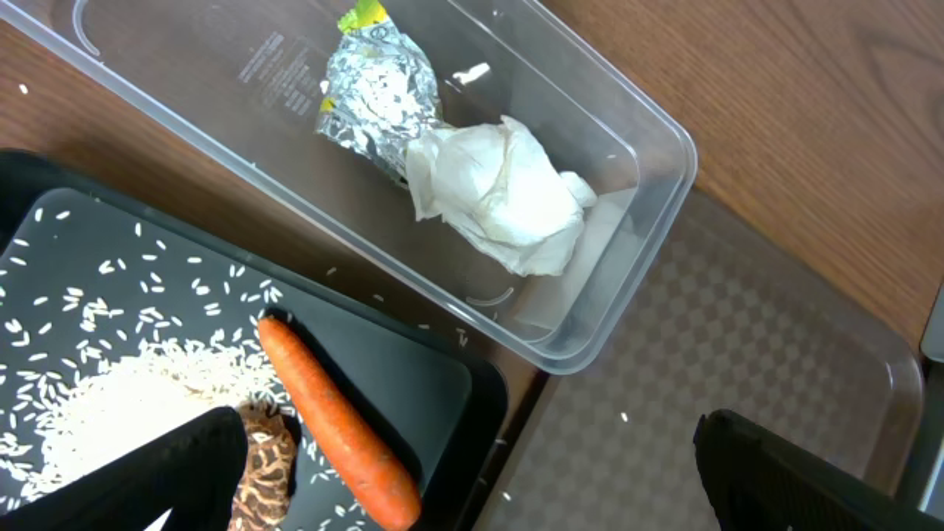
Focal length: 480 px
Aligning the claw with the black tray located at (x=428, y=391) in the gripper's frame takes 2.8cm to the left and 12.2cm down.
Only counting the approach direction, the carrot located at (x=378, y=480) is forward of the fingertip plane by 10.6cm.
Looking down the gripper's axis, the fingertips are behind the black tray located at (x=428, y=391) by 15.4cm.
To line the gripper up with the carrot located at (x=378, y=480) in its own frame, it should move 5.1cm to the left and 14.1cm down.
